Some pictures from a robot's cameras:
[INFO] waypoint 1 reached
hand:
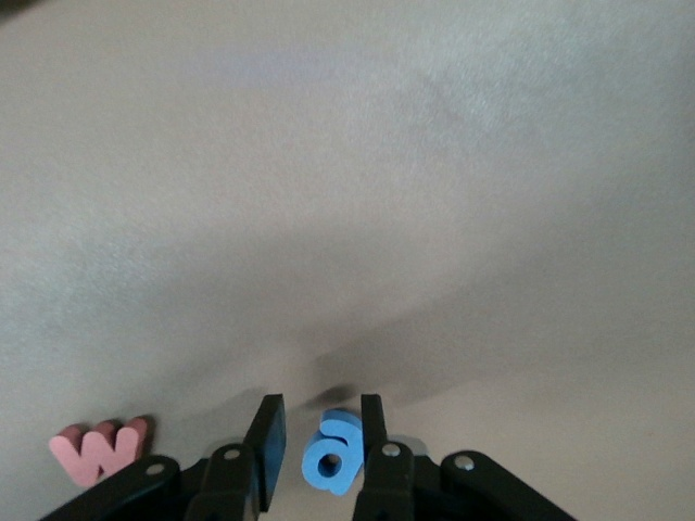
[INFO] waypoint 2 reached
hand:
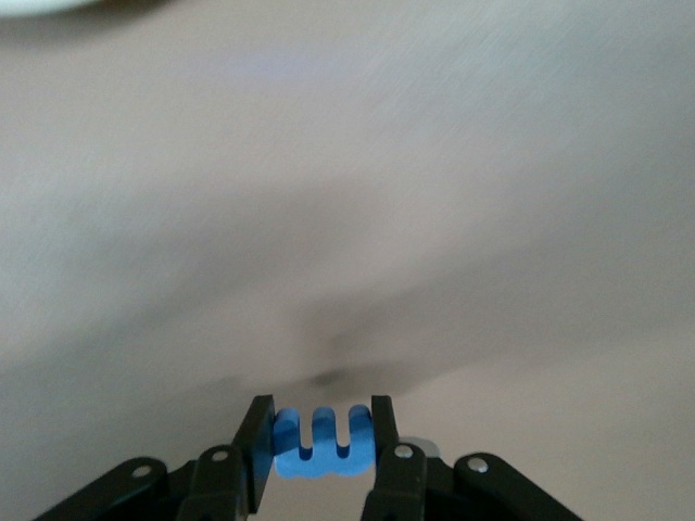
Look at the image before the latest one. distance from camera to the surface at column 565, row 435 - 18.6 cm.
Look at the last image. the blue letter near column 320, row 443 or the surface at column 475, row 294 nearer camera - The blue letter near column 320, row 443.
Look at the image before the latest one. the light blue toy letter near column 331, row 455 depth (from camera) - 16.4 cm.
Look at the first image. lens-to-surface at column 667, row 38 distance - 16.0 cm.
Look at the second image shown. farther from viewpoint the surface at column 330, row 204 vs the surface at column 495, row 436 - The surface at column 495, row 436.
